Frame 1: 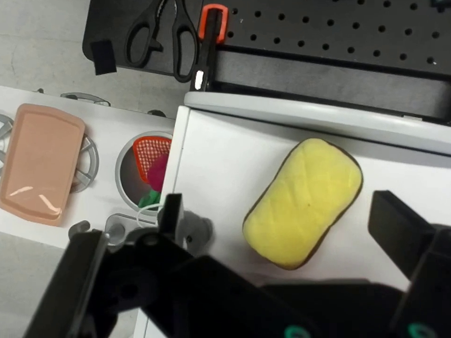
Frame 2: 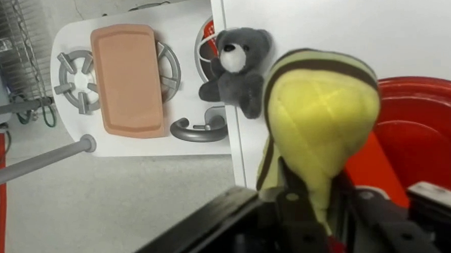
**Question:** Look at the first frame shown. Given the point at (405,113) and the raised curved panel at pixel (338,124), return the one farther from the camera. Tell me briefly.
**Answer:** That's the point at (405,113).

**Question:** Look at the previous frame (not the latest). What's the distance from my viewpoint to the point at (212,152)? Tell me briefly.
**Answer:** It's 267 mm away.

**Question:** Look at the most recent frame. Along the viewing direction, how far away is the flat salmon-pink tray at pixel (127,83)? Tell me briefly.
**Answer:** Roughly 755 mm.

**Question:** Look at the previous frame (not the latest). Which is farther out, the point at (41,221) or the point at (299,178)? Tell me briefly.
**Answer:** The point at (41,221) lies farther out.

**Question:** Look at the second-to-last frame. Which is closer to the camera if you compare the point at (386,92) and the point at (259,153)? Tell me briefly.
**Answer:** The point at (259,153), by the look of it.

